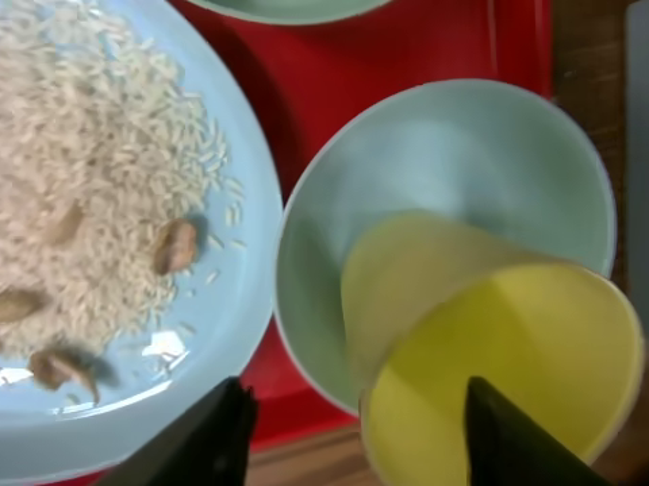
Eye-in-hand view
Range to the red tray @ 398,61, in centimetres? 16.3
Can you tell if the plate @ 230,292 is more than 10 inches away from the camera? no
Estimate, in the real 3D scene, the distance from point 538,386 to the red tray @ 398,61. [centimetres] 12.5
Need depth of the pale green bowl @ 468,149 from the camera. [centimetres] 16.7
